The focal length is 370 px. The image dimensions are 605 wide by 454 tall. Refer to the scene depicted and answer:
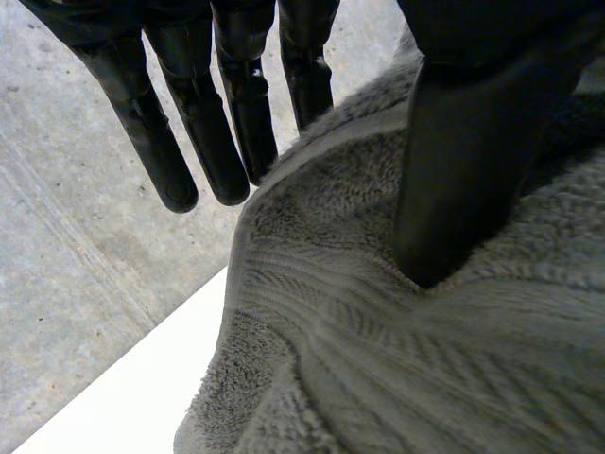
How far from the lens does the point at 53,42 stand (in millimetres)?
457

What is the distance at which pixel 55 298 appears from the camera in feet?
1.311

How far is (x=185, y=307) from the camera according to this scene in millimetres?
447

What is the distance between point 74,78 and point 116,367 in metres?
0.356

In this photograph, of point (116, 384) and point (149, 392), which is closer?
point (149, 392)

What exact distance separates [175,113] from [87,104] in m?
0.113

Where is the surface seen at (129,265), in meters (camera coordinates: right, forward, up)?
(-0.214, 0.454, -0.043)

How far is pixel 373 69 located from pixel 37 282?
31.85 inches

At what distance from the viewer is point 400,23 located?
1.029m

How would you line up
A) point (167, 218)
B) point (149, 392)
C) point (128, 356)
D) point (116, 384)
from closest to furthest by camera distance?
point (149, 392), point (116, 384), point (128, 356), point (167, 218)

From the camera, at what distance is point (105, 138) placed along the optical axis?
0.470 meters

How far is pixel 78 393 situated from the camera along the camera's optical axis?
1.287 feet

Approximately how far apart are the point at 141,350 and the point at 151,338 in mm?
20

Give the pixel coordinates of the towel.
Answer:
[379, 358]

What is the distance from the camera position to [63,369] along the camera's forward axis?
0.390 meters

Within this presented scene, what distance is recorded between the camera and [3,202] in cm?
39.1

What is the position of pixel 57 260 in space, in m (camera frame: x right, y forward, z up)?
(-0.274, 0.409, -0.034)

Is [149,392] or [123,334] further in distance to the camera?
[123,334]
